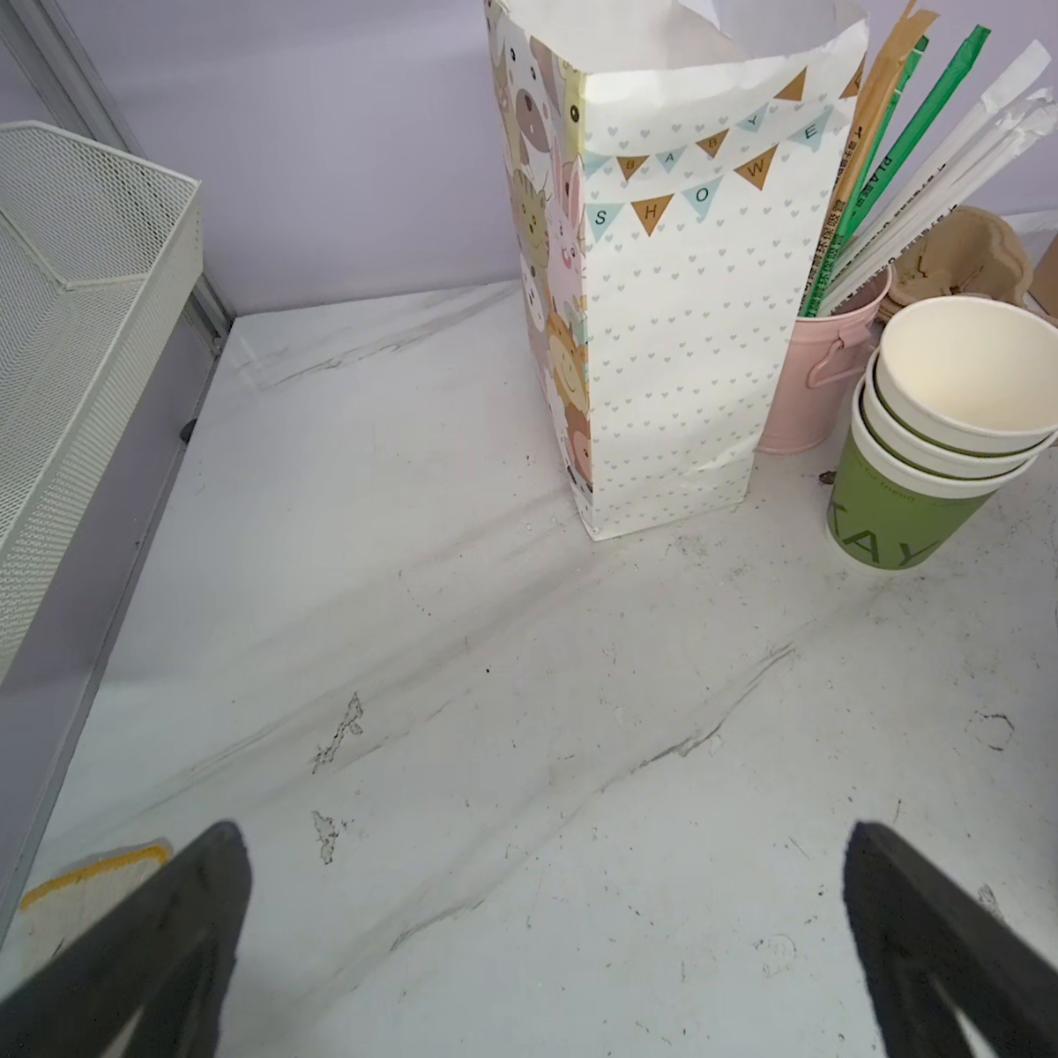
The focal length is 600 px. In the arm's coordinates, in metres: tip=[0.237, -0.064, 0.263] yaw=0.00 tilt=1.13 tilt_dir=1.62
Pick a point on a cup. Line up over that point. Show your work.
Cup: at (824, 365)
Spot straight below the gripper: (600, 966)
Error right in the image ≈ 0.163 m
Error up in the image ≈ 0.283 m
Image right, in the arm's axes = (cos(yaw), sin(yaw)) = (cos(0.00), sin(0.00)) = (1.000, 0.000)
Image up, in the arm's axes = (-sin(yaw), cos(yaw)) = (0.000, 1.000)
Move = error right · image right + error up · image up = 0.163 · (1.000, 0.000) + 0.283 · (0.000, 1.000) = (0.163, 0.283) m
New position = tip + move = (0.237, -0.064) + (0.163, 0.283) = (0.400, 0.219) m
Length of the move = √(0.163² + 0.283²) = 0.327 m
Lined up to begin with (within 0.02 m)? 0.327 ≥ 0.02, so no
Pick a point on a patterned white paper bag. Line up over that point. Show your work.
Patterned white paper bag: at (677, 112)
Spot straight below the gripper: (600, 966)
Error right in the image ≈ 0.050 m
Error up in the image ≈ 0.217 m
Image right, in the arm's axes = (cos(yaw), sin(yaw)) = (cos(0.00), sin(0.00)) = (1.000, 0.000)
Image up, in the arm's axes = (-sin(yaw), cos(yaw)) = (0.000, 1.000)
Move = error right · image right + error up · image up = 0.050 · (1.000, 0.000) + 0.217 · (0.000, 1.000) = (0.050, 0.217) m
New position = tip + move = (0.237, -0.064) + (0.050, 0.217) = (0.287, 0.153) m
Length of the move = √(0.050² + 0.217²) = 0.223 m
Lined up to begin with (within 0.02 m)? 0.223 ≥ 0.02, so no
